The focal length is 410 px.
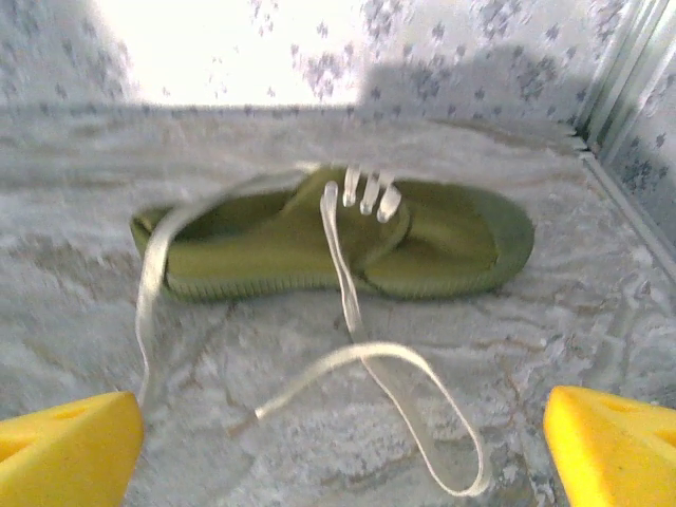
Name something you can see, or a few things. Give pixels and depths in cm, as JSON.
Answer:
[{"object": "tabletop", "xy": [592, 318], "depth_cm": 26.9}, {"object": "shoe", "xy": [338, 238], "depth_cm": 24.4}]

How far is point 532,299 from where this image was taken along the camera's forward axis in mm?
280

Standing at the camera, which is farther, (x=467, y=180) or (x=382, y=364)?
(x=467, y=180)

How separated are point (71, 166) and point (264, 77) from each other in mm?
210

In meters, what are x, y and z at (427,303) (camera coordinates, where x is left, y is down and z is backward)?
(-0.059, 0.033, -0.277)

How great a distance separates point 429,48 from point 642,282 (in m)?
0.29

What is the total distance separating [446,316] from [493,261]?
0.153ft

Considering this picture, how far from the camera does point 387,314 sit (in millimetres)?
270

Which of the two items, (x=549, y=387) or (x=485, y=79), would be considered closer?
(x=549, y=387)

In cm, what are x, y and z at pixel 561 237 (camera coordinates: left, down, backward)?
(-17.4, -1.3, -32.2)

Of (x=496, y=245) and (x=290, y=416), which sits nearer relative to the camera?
(x=290, y=416)

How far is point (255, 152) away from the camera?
39.9 cm

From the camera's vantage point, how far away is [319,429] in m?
0.22

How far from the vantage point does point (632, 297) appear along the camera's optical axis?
0.28 m

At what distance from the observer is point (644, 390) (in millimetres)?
235

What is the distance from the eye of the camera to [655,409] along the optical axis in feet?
0.25

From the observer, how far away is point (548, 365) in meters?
0.24

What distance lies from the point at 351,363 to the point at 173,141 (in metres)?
0.30
